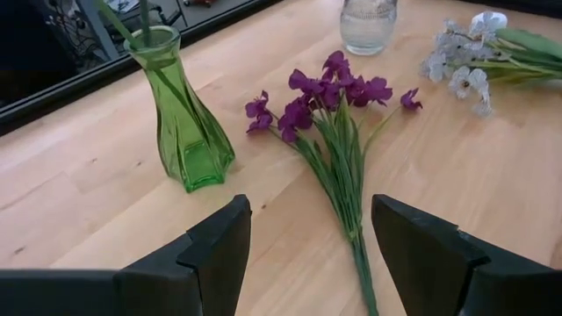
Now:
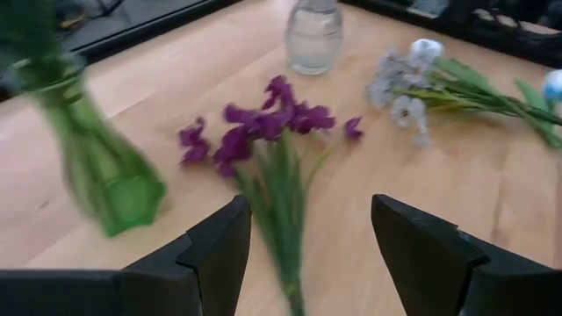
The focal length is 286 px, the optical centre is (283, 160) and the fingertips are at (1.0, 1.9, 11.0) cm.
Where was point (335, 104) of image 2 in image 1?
[390, 80]
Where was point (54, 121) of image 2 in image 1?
[153, 83]
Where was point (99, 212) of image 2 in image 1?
[180, 172]
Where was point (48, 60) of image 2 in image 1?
[152, 29]
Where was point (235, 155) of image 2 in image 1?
[297, 124]
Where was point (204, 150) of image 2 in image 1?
[269, 119]
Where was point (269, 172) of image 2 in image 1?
[329, 136]
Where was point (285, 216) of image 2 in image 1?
[346, 174]
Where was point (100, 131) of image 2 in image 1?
[187, 94]
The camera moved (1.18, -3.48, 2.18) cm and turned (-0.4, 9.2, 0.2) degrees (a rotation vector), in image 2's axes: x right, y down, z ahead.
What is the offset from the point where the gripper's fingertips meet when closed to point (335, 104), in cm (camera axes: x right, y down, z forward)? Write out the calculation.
Same point in image 1: (390, 80)
Lens distortion: small
With the camera's turn undone = (390, 80) rotated by (0.4, -9.2, -0.2) degrees = (340, 81)
Parallax in y = 81 − 104 = -23 px
Pixels from centre = 81 − 160 = -79 px
Depth = (focal length × move down − pixels from centre × move ahead) ÷ parallax = (286 × (-3.48) − (-79) × 2.18) ÷ (-23) = (-995.28 − (-172.22)) ÷ (-23) = -823.06 ÷ (-23) = 35.8 cm
Right of the camera = (x − centre x) × depth ÷ focal length = (335 − 283) × 35.8 ÷ 286 = 6.5 cm
Down from the camera = (y − centre y) × depth ÷ focal length = (104 − 160) × 35.8 ÷ 286 = -7.0 cm
Offset = (right, down, depth) − fingertips = (6.5, -7.0, 35.8) − (1.0, 1.9, 11.0) = (5.5, -8.9, 24.8) cm
Between the fingers? no
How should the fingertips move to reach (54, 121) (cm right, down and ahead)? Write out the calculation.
Same point in image 1: (153, 83)
Lens distortion: small
With the camera's turn undone = (153, 83) rotated by (0.4, -9.2, -0.2) degrees = (92, 74)
Parallax in y = 74 − 121 = -47 px
Pixels from centre = 74 − 160 = -86 px
Depth = (focal length × move down − pixels from centre × move ahead) ÷ parallax = (286 × (-3.48) − (-86) × 2.18) ÷ (-47) = (-995.28 − (-187.48)) ÷ (-47) = -807.8 ÷ (-47) = 17.2 cm
Right of the camera ≈ -14.0 cm
Down from the camera ≈ -2.4 cm
Offset = (right, down, depth) − fingertips = (-14.0, -2.4, 17.2) − (1.0, 1.9, 11.0) = (-15.0, -4.3, 6.2) cm
Between the fingers? no
